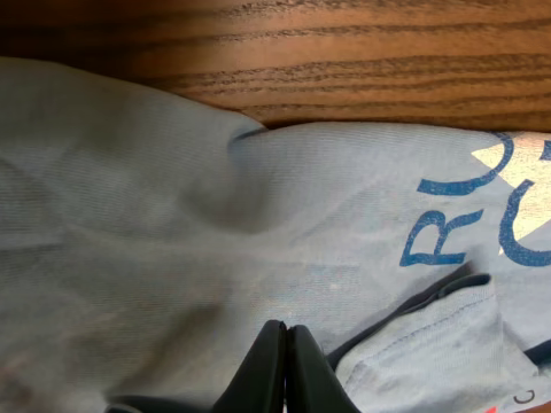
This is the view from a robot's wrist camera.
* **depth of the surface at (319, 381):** 2.5 inches.
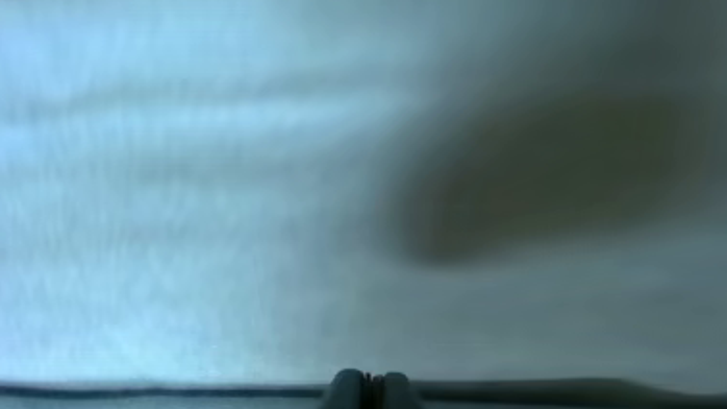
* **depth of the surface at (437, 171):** 4.6 inches.
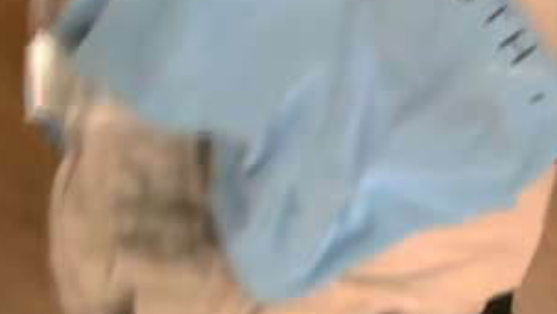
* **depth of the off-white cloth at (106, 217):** 12.0 inches.
